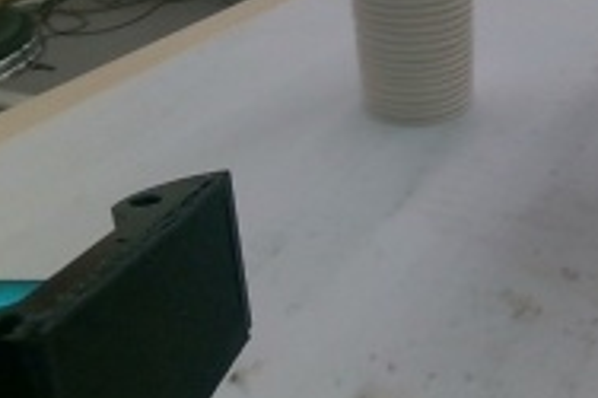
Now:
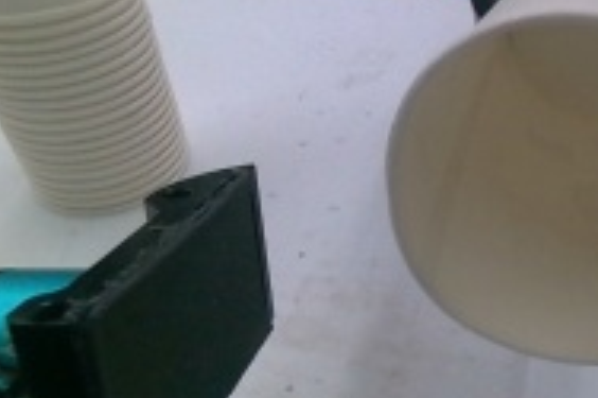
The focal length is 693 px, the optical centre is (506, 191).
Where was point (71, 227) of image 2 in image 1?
[386, 131]
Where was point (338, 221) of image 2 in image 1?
[585, 155]
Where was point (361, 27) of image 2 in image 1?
out of view
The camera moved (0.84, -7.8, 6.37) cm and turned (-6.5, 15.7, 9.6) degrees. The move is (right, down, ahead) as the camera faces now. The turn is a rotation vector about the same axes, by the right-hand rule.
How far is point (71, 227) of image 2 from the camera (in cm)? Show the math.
In image 1: (386, 131)
Lens distortion: small
With the camera's turn undone = (386, 131) rotated by (6.5, -15.7, -9.6) degrees = (155, 81)
Disparity in y = 81 - 227 = -146 px
Pixels from centre = 81 - 191 = -110 px
Depth = (focal length * move down - pixels from centre * move ahead) / disparity = (693 * (-7.8) - (-110) * 6.37) / (-146) = (-5405.4 - (-700.7)) / (-146) = -4704.7 / (-146) = 32.2 cm
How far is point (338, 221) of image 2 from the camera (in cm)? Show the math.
In image 1: (585, 155)
Lens distortion: small
With the camera's turn undone = (585, 155) rotated by (6.5, -15.7, -9.6) degrees = (380, 78)
Disparity in y = 78 - 221 = -143 px
Pixels from centre = 78 - 191 = -113 px
Depth = (focal length * move down - pixels from centre * move ahead) / disparity = (693 * (-7.8) - (-113) * 6.37) / (-143) = (-5405.4 - (-719.81)) / (-143) = -4685.59 / (-143) = 32.8 cm
